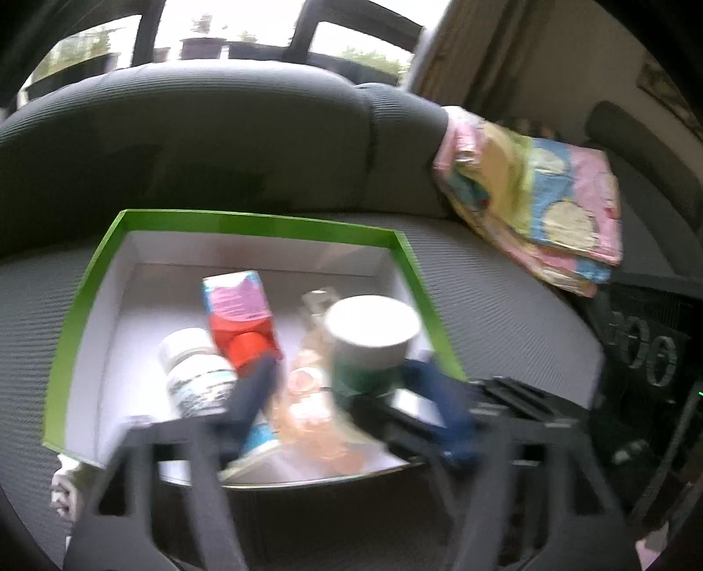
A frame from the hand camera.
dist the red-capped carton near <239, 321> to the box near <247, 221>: 9 centimetres
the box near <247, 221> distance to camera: 22 centimetres
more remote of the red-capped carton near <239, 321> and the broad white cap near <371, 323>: the red-capped carton
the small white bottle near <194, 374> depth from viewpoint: 13 centimetres
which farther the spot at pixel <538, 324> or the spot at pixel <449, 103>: the spot at pixel <449, 103>
